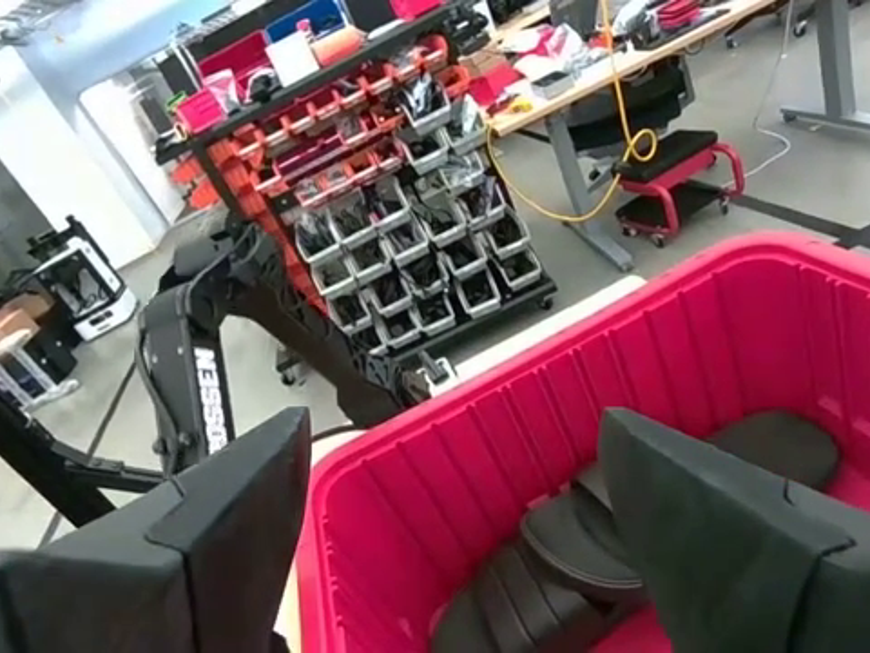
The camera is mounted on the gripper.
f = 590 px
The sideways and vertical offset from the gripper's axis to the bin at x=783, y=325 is 28.8 centimeters to the right and 10.0 centimeters down.
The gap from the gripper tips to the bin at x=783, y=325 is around 44.8 centimeters.
